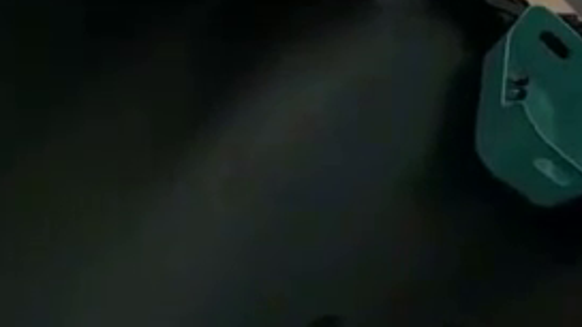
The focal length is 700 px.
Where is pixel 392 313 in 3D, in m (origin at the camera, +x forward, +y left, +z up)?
(0.398, -0.060, -0.088)

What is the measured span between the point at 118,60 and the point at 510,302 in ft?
0.97

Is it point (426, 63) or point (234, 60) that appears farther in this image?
point (426, 63)

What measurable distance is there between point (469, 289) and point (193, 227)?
0.20m

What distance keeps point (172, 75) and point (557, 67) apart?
35.0 centimetres

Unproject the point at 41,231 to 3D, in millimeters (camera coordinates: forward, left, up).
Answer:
(305, 108, -30)

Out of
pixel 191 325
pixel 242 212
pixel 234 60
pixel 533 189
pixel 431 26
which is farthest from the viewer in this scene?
pixel 431 26

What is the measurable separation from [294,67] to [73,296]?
0.21 m

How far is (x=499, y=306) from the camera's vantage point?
1.492ft

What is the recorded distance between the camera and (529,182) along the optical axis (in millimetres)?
494

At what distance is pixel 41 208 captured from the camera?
12.23 inches

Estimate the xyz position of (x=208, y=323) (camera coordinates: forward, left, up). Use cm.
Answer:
(32.8, 3.9, -7.7)

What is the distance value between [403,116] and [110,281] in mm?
256

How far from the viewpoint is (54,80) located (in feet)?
1.14

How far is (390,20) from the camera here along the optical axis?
53.8 centimetres

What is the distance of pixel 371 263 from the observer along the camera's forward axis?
0.41 metres

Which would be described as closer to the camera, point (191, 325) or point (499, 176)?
point (191, 325)

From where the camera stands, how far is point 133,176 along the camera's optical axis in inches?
13.61

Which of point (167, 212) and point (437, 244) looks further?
point (437, 244)

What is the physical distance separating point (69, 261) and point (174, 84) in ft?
0.41

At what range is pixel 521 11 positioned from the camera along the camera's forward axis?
598 mm

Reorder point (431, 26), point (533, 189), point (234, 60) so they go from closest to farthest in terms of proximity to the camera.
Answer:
point (234, 60) < point (533, 189) < point (431, 26)

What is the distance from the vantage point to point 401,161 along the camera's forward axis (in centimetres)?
46.7
